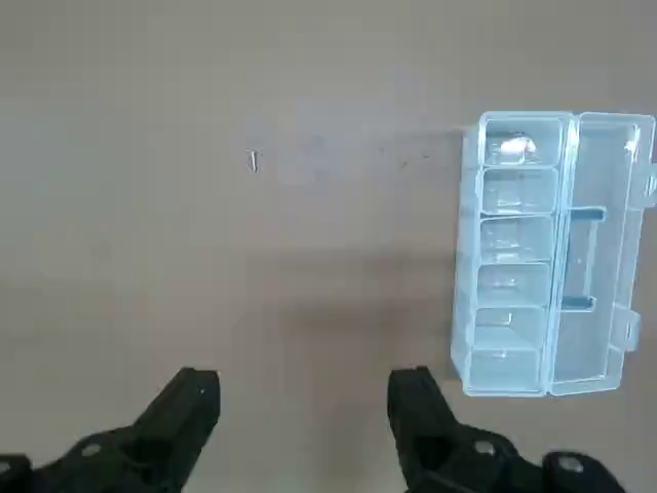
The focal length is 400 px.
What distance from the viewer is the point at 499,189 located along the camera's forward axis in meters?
0.56

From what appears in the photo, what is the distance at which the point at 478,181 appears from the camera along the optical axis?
0.48 m

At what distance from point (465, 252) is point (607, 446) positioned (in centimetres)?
41.8

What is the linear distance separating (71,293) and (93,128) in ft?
0.82

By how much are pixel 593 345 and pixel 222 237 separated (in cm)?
55.9

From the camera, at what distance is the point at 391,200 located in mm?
572

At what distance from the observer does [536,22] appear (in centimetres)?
52.7

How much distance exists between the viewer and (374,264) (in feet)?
1.93

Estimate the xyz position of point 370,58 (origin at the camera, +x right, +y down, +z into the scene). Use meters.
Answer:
(0.052, -0.263, 0.540)

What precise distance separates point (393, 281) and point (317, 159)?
0.689 ft

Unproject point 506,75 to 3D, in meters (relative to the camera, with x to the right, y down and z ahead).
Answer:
(0.239, -0.240, 0.539)

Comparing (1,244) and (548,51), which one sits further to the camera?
(1,244)

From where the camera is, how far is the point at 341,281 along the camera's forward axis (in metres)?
0.59

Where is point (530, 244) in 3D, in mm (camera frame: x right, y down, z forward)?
(264, -8, 526)

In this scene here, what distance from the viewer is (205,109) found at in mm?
556

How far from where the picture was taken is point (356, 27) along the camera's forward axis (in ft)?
1.75

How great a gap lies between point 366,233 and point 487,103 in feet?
0.80

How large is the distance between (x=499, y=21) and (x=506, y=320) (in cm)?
41.2

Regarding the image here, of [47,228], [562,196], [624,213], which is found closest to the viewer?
[562,196]

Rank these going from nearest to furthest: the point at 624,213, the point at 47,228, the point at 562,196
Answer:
the point at 562,196 → the point at 624,213 → the point at 47,228

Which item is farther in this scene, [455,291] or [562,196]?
[455,291]

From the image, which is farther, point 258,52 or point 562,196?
point 258,52

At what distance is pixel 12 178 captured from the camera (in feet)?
1.90
